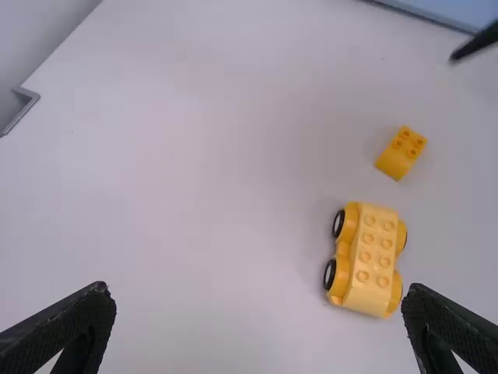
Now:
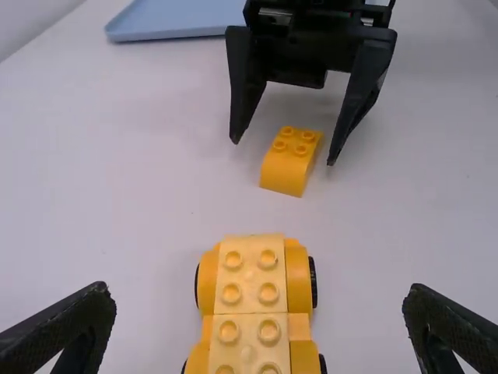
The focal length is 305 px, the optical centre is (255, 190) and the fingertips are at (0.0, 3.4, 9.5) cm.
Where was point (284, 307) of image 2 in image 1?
[394, 251]
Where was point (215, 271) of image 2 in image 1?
[357, 222]
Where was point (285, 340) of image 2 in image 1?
[392, 267]
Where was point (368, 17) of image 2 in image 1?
out of view
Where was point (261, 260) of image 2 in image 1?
[386, 226]
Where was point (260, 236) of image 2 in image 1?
[385, 211]
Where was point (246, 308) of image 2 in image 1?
[374, 247]
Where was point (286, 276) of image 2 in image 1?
[397, 238]
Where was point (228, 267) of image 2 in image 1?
[367, 224]
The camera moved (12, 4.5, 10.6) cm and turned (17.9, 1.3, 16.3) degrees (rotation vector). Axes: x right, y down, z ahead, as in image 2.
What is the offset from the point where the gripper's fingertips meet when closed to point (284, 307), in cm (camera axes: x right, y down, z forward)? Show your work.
In image 1: (394, 251)
Lens distortion: small
With the camera's turn undone = (394, 251) rotated by (-17.9, -1.3, -16.3) degrees = (425, 311)
Shift in x = 425 - 284 = 141 px
Pixels from centre = 425 - 255 = 170 px
Depth = (focal length · move right - pixels from centre · move ahead) / shift = (305 · 12 - 170 · 10.6) / 141 = (3660 - 1802) / 141 = 1858 / 141 = 13.2 cm
Right of the camera = (x - centre x) · depth / focal length = (284 - 255) · 13.2 / 305 = 1.3 cm
Down from the camera = (y - centre y) · depth / focal length = (307 - 190) · 13.2 / 305 = 5.1 cm
Offset = (right, down, depth) - fingertips = (1.3, 5.1, 13.2) - (0.0, 3.4, 9.5) = (1.3, 1.7, 3.7) cm
Between the fingers? no
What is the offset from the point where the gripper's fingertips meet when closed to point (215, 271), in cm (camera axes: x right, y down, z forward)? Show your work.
In image 1: (357, 222)
Lens distortion: small
With the camera's turn undone = (357, 222) rotated by (-17.9, -1.3, -16.3) degrees = (375, 291)
Shift in x = 375 - 215 = 160 px
Pixels from centre = 375 - 255 = 120 px
Depth = (focal length · move right - pixels from centre · move ahead) / shift = (305 · 12 - 120 · 10.6) / 160 = (3660 - 1272) / 160 = 2388 / 160 = 14.9 cm
Right of the camera = (x - centre x) · depth / focal length = (215 - 255) · 14.9 / 305 = -2.0 cm
Down from the camera = (y - centre y) · depth / focal length = (271 - 190) · 14.9 / 305 = 4.0 cm
Offset = (right, down, depth) - fingertips = (-2.0, 4.0, 14.9) - (0.0, 3.4, 9.5) = (-2.0, 0.6, 5.4) cm
Between the fingers? no
